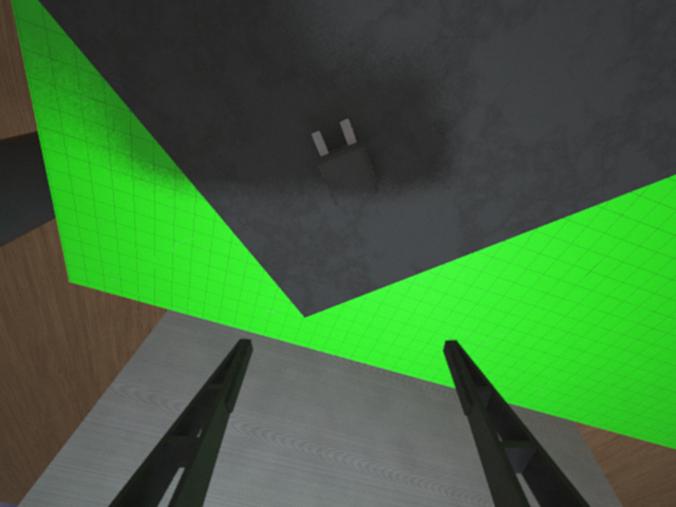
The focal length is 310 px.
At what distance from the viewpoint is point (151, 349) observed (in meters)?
0.595

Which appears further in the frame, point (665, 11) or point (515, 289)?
point (515, 289)

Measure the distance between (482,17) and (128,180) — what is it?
290mm

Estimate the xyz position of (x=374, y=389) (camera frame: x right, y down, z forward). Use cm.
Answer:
(8.2, 30.5, 68.5)

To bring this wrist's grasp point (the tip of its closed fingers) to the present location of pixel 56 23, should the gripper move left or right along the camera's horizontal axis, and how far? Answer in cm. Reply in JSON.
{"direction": "left", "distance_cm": 19.2}

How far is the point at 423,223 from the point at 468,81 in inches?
4.26

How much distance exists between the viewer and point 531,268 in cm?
28.3

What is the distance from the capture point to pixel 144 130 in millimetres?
238

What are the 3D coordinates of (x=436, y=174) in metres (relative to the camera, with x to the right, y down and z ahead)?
(0.078, -0.062, 0.241)

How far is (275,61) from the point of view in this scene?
20.7cm

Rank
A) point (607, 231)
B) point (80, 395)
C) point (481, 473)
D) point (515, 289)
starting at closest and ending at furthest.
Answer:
1. point (607, 231)
2. point (515, 289)
3. point (481, 473)
4. point (80, 395)

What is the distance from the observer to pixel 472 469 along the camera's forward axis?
61.0 centimetres

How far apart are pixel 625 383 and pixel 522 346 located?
0.146 metres

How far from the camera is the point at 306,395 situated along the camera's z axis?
0.622 m

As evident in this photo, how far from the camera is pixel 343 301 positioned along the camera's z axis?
1.049 feet

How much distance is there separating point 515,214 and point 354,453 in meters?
0.518

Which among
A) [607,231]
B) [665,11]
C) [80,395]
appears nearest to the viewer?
[665,11]

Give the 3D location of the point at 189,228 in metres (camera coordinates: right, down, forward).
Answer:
(-0.138, -0.023, 0.284)

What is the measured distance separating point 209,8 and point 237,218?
0.148m

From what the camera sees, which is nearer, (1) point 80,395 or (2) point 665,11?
(2) point 665,11

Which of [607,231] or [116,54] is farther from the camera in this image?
[607,231]

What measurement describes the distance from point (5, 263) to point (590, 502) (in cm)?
210.1

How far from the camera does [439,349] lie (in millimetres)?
349

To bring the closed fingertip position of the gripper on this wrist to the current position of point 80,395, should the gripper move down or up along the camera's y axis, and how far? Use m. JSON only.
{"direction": "down", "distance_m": 0.812}

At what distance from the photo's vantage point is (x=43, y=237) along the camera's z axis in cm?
120.6

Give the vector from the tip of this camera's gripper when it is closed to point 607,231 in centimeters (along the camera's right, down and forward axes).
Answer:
(22.4, -5.8, 12.5)

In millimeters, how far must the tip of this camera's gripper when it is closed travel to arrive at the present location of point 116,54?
249
